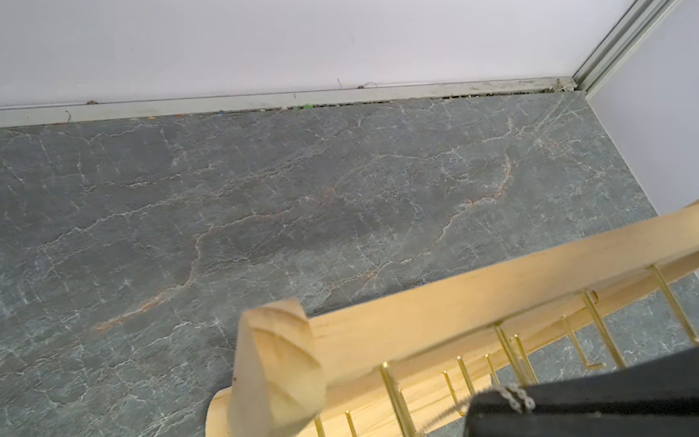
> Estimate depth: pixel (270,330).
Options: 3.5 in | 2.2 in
3.5 in
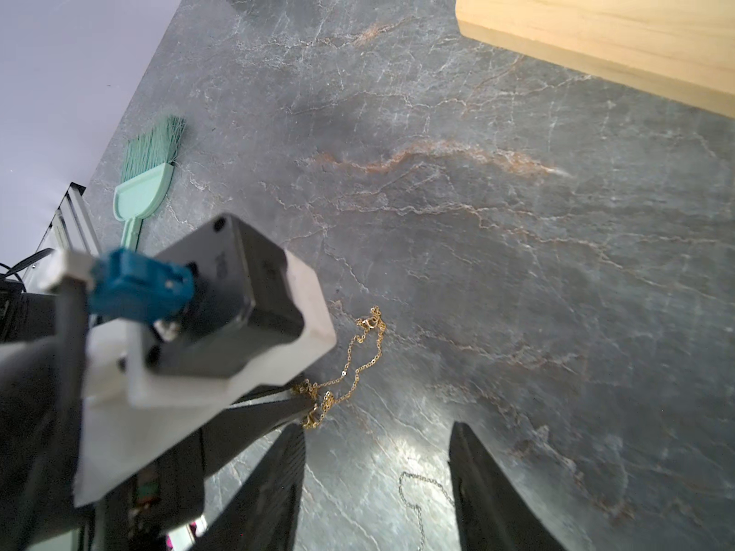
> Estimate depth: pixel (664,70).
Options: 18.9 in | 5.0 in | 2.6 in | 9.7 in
5.0 in
